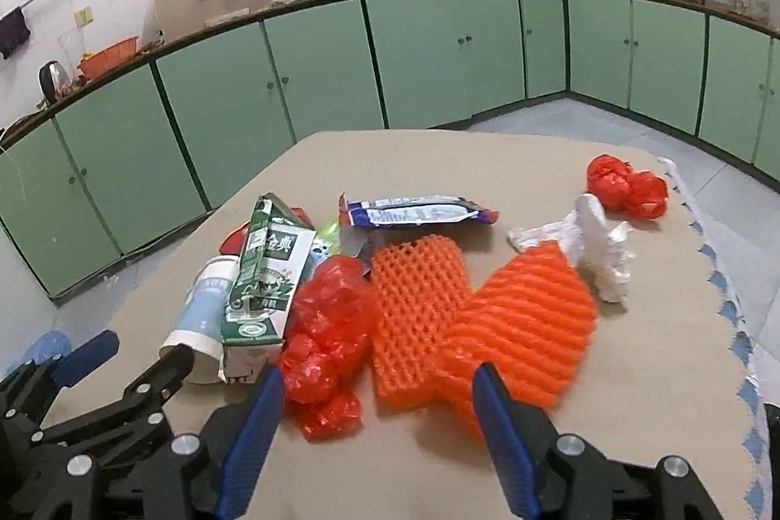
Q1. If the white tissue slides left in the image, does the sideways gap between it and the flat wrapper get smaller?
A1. yes

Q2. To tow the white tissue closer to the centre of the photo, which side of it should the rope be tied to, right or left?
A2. left

